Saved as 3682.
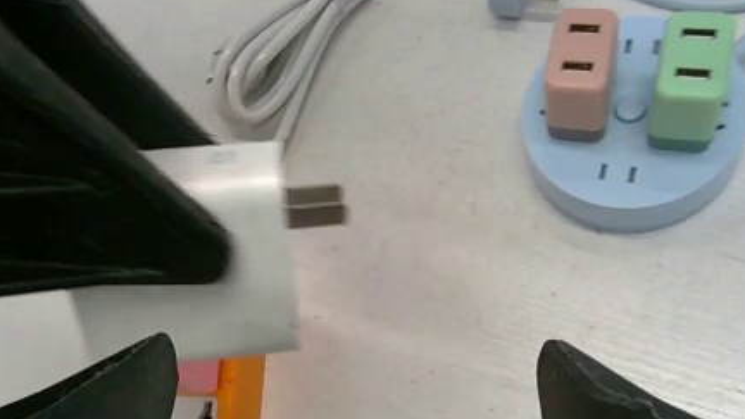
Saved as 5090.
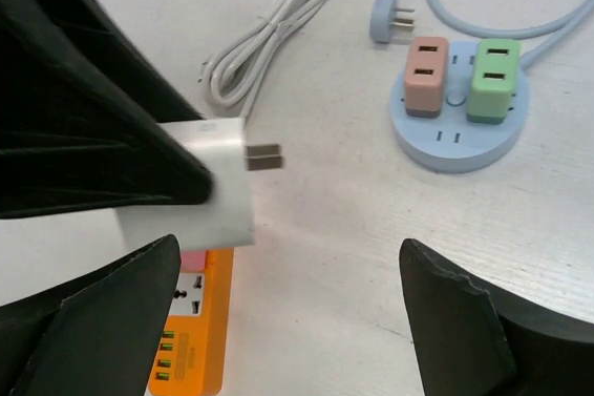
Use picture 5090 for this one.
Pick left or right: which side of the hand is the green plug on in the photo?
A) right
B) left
A
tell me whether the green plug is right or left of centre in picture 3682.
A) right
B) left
A
